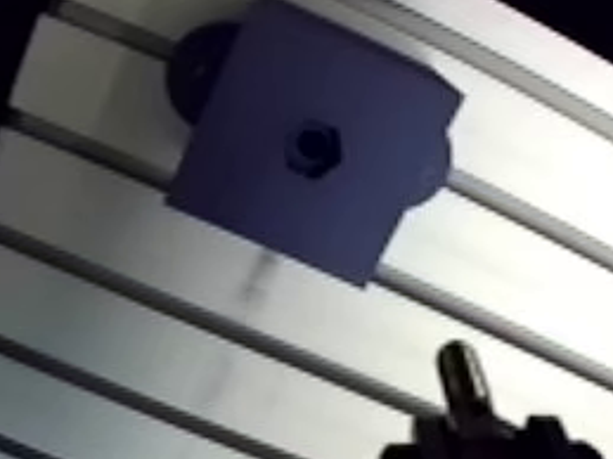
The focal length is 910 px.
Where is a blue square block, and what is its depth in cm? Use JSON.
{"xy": [346, 207], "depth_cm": 29.7}
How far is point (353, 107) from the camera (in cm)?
28.3
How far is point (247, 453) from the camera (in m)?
0.419
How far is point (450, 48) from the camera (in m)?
0.350
